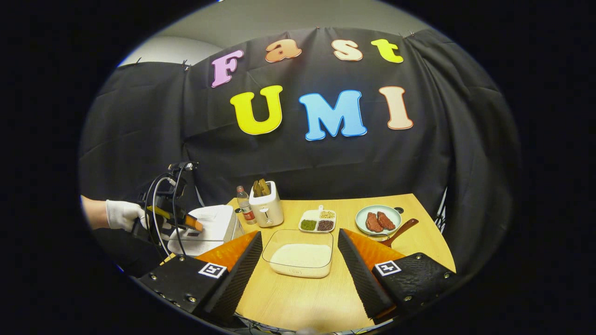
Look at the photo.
lens-to-point at (290, 101) distance = 74 cm
the point at (393, 177) depth value = 76 cm
the point at (393, 177) distance from the point at (393, 98) = 52 cm
measured distance the point at (240, 183) to the point at (228, 73) = 83 cm
depth reading for the point at (240, 183) = 92 cm
the point at (229, 186) observed depth = 94 cm
the point at (304, 193) depth estimate = 90 cm
the point at (228, 73) depth estimate = 69 cm
